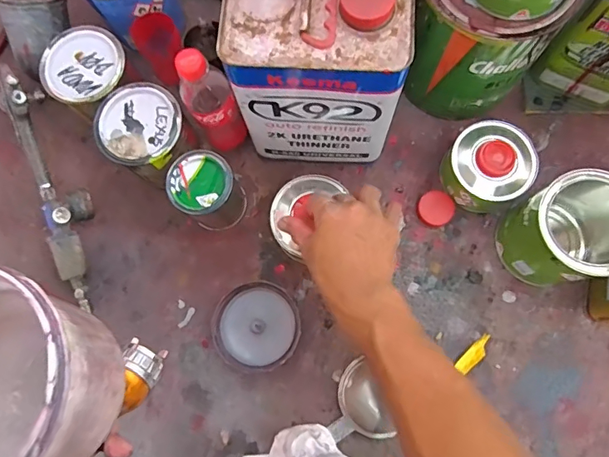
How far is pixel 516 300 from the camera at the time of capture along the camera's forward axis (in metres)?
0.60

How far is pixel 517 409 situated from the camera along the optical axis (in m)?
0.58

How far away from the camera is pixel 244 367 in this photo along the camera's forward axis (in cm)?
57.3

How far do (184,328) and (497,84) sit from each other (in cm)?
48.6

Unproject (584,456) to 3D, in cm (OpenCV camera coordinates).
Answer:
(32.0, 26.0, 55.8)

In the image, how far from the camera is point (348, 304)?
416mm

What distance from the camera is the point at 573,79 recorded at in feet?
2.05

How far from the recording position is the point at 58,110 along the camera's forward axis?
669 mm

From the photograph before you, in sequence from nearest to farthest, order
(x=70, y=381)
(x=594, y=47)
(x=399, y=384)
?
(x=70, y=381)
(x=399, y=384)
(x=594, y=47)

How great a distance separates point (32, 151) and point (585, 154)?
715 millimetres

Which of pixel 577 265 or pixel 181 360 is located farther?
pixel 181 360

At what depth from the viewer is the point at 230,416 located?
0.59 m

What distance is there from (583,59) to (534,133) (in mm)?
106

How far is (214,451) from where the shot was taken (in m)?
0.58

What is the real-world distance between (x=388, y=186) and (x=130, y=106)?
1.114 ft

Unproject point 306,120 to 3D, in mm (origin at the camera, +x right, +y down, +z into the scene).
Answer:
(2, -114, 497)

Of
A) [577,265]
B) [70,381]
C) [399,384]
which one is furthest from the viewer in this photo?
[577,265]

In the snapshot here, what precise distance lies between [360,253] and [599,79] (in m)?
0.42

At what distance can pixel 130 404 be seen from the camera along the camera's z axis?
14.25 inches

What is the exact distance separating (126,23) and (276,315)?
1.380 ft

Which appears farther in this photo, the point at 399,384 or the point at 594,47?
the point at 594,47

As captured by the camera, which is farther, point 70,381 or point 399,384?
point 399,384

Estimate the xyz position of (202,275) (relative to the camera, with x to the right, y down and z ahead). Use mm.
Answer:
(-133, 61, 622)
